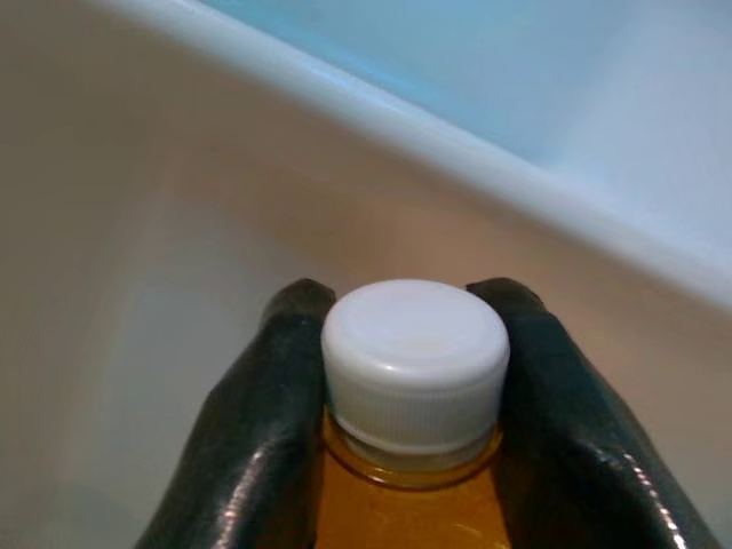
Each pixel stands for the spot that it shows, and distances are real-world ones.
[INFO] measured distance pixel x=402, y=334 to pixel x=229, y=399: 2.5 centimeters
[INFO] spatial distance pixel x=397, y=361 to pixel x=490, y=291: 3.0 centimeters
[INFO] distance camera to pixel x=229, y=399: 6.0 centimeters
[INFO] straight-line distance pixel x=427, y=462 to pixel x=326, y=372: 1.9 centimeters
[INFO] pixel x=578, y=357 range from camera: 6.6 centimeters
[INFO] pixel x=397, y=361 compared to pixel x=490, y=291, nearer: pixel x=397, y=361
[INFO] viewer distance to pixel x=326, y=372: 6.5 centimeters
